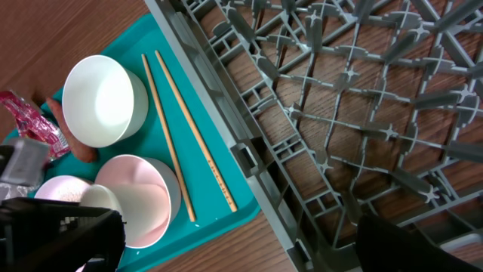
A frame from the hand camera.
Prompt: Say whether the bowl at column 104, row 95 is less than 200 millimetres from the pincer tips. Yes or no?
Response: no

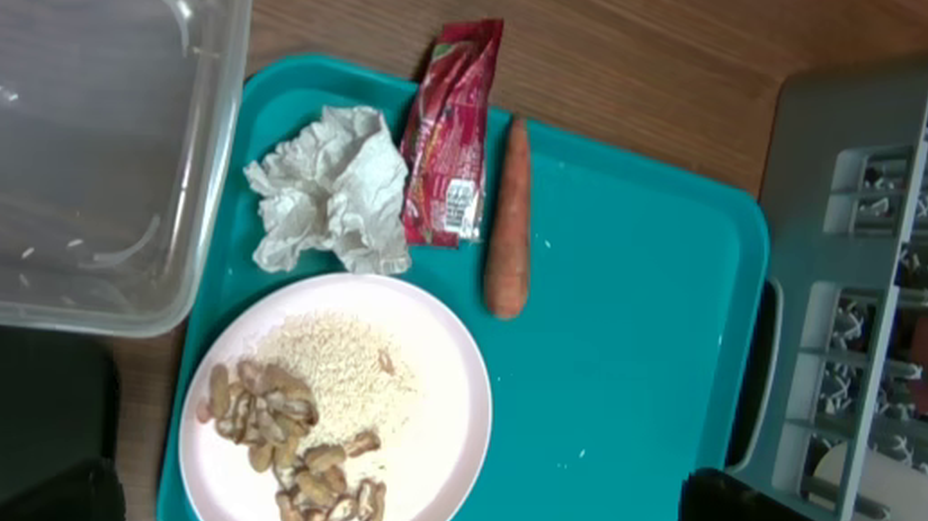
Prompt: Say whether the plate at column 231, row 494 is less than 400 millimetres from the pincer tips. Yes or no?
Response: yes

